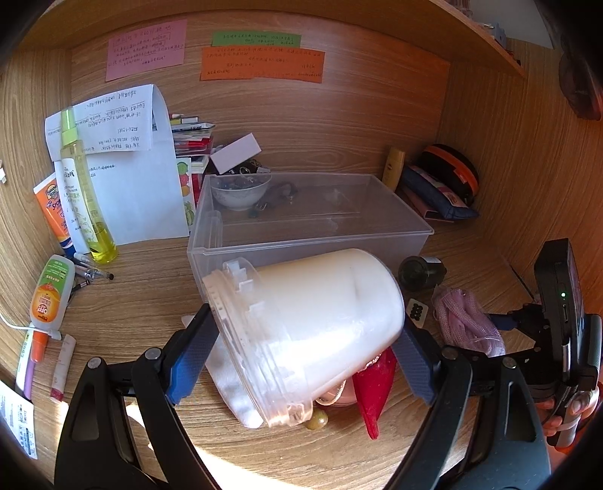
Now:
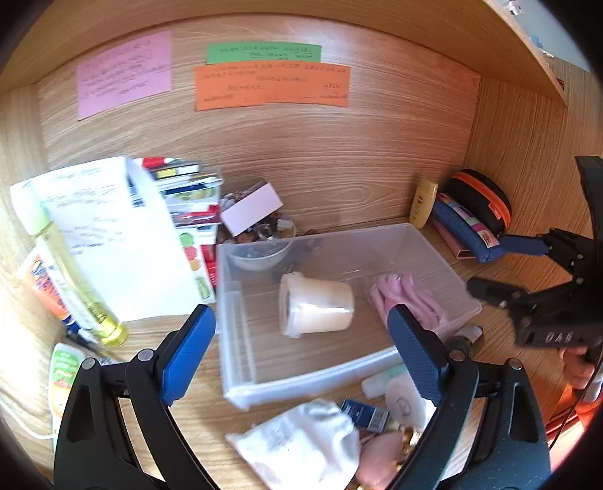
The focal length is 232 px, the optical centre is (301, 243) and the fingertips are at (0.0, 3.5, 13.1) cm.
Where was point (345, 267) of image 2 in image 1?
[314, 210]
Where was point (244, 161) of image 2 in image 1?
[234, 122]
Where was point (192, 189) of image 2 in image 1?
[191, 130]
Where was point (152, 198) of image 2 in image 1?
[164, 125]
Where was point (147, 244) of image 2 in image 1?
[151, 165]
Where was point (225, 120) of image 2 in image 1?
[222, 89]
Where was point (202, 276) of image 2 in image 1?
[190, 202]
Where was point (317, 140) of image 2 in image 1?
[295, 109]
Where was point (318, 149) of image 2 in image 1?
[296, 116]
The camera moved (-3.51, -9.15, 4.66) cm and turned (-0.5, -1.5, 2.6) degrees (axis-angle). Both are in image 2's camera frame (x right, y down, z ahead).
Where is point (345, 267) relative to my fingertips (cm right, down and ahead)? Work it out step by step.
Match in image 1: (314, 210)
Lens distortion: small
With the camera's turn undone = (314, 210) rotated by (0.5, 1.5, -2.6) degrees = (319, 207)
Shift in y = 207 − 267 = -60 px
Pixels from centre = 207 − 243 = -36 px
Depth = (focal length × move down − pixels from centre × move ahead) ÷ shift = (232 × (-9.15) − (-36) × 4.66) ÷ (-60) = (-2122.8 − (-167.76)) ÷ (-60) = -1955.04 ÷ (-60) = 32.6 cm
Right of the camera = (x − centre x) × depth ÷ focal length = (345 − 301) × 32.6 ÷ 232 = 6.2 cm
Down from the camera = (y − centre y) × depth ÷ focal length = (267 − 243) × 32.6 ÷ 232 = 3.4 cm
From the fingertips = (right, down, depth) − fingertips = (6.2, 3.4, 32.6) − (0.0, 3.5, 13.1) = (6.2, -0.1, 19.5) cm
Is that point where the fingertips would close? no
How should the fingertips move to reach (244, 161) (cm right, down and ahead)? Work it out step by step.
Match in image 1: (234, 122)
Lens distortion: too large to triangulate
Estimated depth ≈ 30.1 cm
Right of the camera ≈ -7.9 cm
Down from the camera ≈ -11.4 cm
From the fingertips = (right, down, depth) − fingertips = (-7.9, -11.4, 30.1) − (0.0, 3.5, 13.1) = (-7.9, -14.9, 17.0) cm
Is that point where the fingertips would close? no
